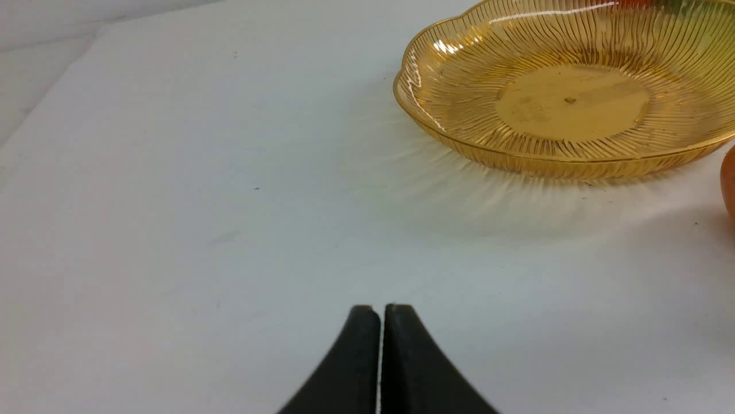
**Question:** Roughly how far is the yellow plate at pixel [448, 138] from pixel [393, 253] in the actual scene, in centimeters? A rough figure will do. Answer in JSON.
**Answer:** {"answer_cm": 8}

**Question:** Judging from the image, how far is pixel [104, 352] from pixel [22, 25], in centimeters? A rough figure will do. Answer in JSON.
**Answer:** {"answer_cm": 57}

**Question:** i need the depth for pixel [104, 352]
Answer in centimeters. A rough figure will do. Answer in JSON.
**Answer:** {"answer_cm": 29}

**Question:** What depth would a depth sensor at the camera report for the yellow plate at pixel [448, 138], in centimeters? A rough figure will do. Answer in JSON.
**Answer:** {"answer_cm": 31}

**Question:** What's the straight distance from pixel [277, 80] over to pixel [295, 328], in centimeters? A rough figure will do. Answer in JSON.
**Answer:** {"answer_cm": 30}

**Question:** Measure the straight-line distance from pixel [20, 252] to pixel [116, 46]. Answer in centimeters. A rough figure will do. Answer in JSON.
**Answer:** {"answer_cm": 35}

**Question:** Pixel [393, 253] — depth, in centimeters? A rough figure will do. Answer in JSON.
**Answer:** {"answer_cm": 31}

**Question:** Pixel [22, 25] vs pixel [20, 252], which is nearer the lens? Answer in JSON.
**Answer:** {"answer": "pixel [20, 252]"}

